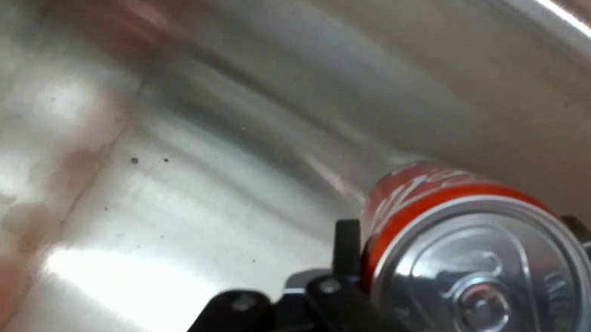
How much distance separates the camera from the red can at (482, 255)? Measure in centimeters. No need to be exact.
14
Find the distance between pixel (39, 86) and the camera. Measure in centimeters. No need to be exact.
23
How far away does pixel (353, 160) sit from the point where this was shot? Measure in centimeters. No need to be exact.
23
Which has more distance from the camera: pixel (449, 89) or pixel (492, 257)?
pixel (449, 89)
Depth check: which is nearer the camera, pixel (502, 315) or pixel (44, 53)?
pixel (502, 315)
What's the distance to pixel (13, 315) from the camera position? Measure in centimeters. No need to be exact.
24
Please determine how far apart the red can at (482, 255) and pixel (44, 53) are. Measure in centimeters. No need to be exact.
19
